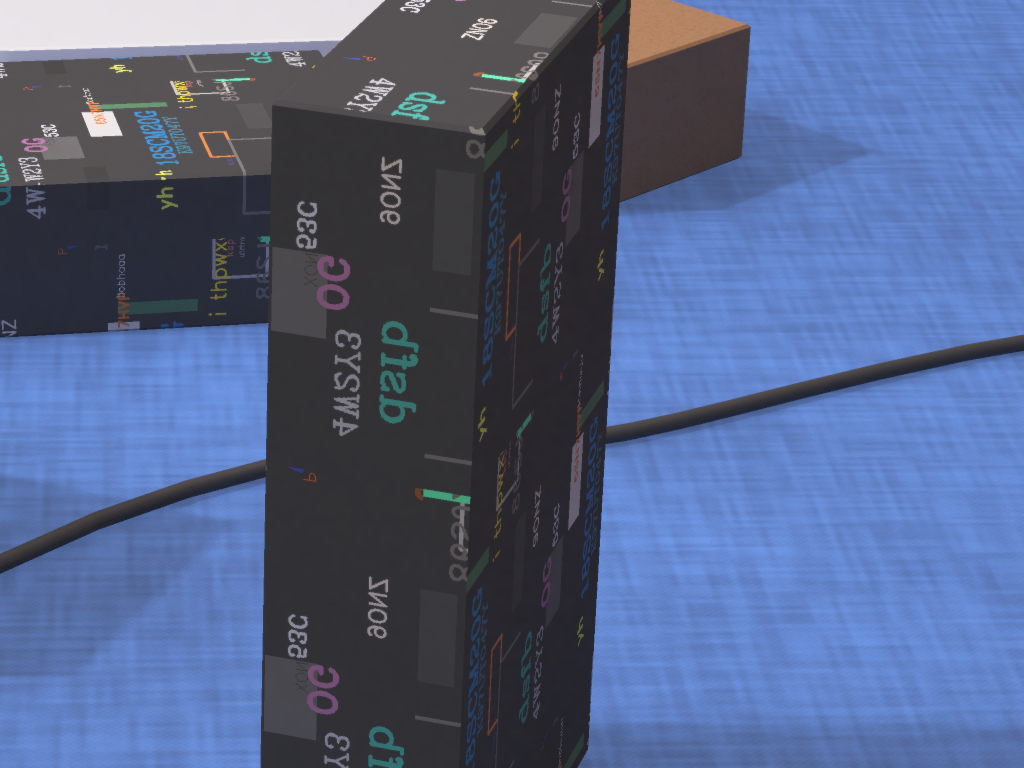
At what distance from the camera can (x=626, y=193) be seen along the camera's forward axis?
1025 millimetres

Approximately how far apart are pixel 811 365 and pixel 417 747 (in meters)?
0.300

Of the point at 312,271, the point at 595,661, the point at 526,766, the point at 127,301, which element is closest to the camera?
the point at 312,271

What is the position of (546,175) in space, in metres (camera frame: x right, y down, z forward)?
(0.006, -0.035, 0.647)

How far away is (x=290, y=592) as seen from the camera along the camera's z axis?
647mm

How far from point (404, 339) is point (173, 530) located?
0.725 feet

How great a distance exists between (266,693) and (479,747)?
0.038 m

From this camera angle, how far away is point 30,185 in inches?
35.81

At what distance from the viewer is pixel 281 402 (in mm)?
633

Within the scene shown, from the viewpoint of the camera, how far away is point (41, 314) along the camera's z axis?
0.924 metres

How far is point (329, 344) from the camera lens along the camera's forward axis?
0.626 meters

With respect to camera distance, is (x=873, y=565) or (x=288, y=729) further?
(x=873, y=565)

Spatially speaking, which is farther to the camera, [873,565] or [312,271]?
[873,565]

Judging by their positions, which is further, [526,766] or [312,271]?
[526,766]

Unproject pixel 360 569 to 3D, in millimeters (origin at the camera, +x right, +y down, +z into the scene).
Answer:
(-25, 31, 641)

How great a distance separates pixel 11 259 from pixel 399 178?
321 mm

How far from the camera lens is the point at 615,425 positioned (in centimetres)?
88.3

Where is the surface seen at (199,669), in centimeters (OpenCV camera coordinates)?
(-6.3, 5.8, 77.5)

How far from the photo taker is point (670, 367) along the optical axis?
0.925 metres

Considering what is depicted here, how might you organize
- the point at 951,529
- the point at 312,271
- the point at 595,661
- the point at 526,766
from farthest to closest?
the point at 951,529 → the point at 595,661 → the point at 526,766 → the point at 312,271

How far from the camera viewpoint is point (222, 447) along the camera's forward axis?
0.872 m

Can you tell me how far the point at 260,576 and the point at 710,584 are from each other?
0.096 m

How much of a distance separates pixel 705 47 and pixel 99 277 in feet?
0.648
